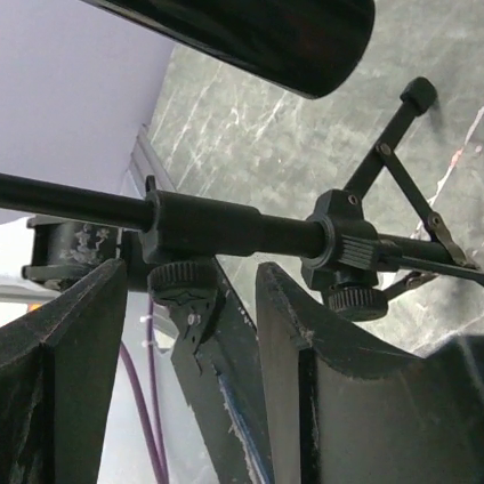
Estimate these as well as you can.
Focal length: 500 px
Judging from the image, the small knurled knob seen at (183, 281) is about 1 in long.
